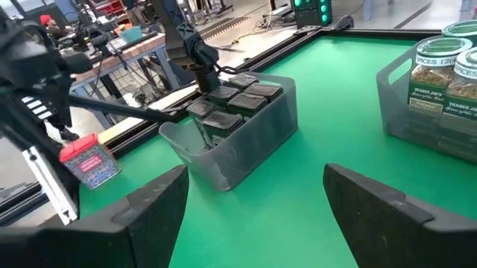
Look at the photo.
Q1. Give the depth of the dark grey plastic tray located at 444,132 relative to the camera.
A: 48.3 cm B: 26.3 cm C: 88.7 cm D: 162.7 cm
A1. B

Q2. How wide do my fingers need to spread to hold the stray red box?
A: 6.9 cm B: 3.3 cm C: 4.8 cm
A2. A

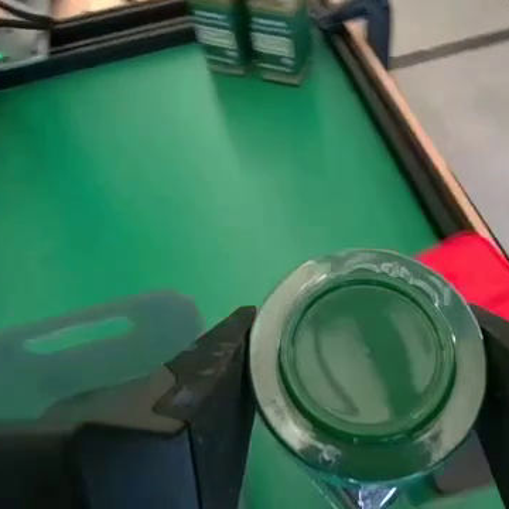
Q3. Give the depth of the green lid located at 366,348 relative to the camera.
A: 8.6 cm B: 17.0 cm
A3. A

Q4. How wide do my fingers need to spread to hold the green lid located at 366,348?
A: 7.6 cm B: 4.3 cm
A4. B

